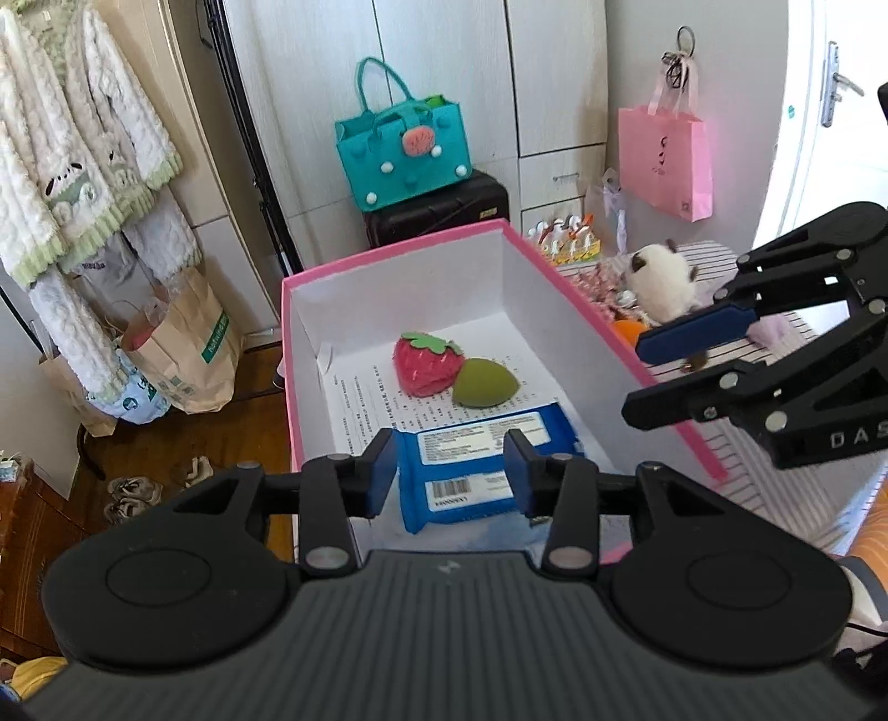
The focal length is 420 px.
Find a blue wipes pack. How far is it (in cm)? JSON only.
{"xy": [451, 476], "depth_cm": 26.4}
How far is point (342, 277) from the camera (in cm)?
34.3
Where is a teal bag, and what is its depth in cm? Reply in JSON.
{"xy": [402, 151], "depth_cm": 84.8}
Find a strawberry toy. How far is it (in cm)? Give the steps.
Location: (427, 361)
Opposite edges: (393, 357), (456, 376)
Size in the image = sqrt((456 - 393)**2 + (376 - 357)**2) = 66 px
Physical size ~ 5.6 cm
Distance from the camera = focal length * physical size / size in the image = 420 * 5.6 / 66 = 35.6 cm
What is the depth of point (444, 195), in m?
0.949
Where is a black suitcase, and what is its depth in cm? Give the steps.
Location: (476, 198)
Opposite edges: (364, 221), (506, 191)
Size in the image = sqrt((506 - 364)**2 + (221 - 191)**2) = 145 px
Physical size ~ 35.5 cm
Distance from the camera = focal length * physical size / size in the image = 420 * 35.5 / 145 = 102.8 cm
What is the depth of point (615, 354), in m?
0.247
